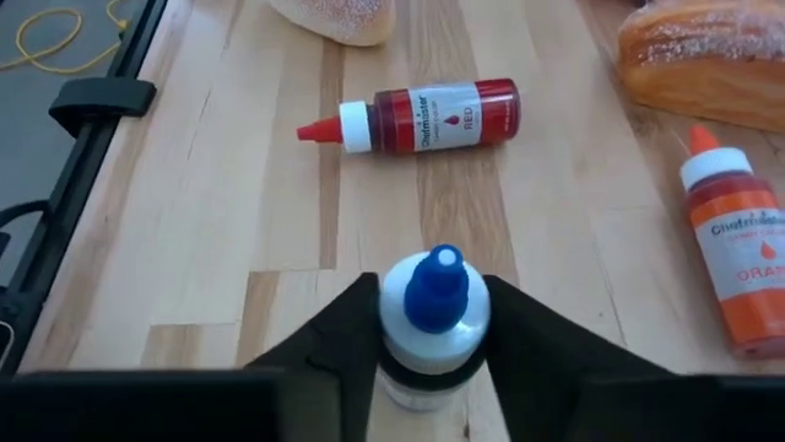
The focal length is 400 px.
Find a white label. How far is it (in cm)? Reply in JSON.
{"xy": [445, 104], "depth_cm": 20.9}
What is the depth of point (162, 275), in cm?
19.9
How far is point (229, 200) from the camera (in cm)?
22.0
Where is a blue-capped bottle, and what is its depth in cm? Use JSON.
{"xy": [434, 302], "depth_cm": 8.4}
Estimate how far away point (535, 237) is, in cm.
20.6
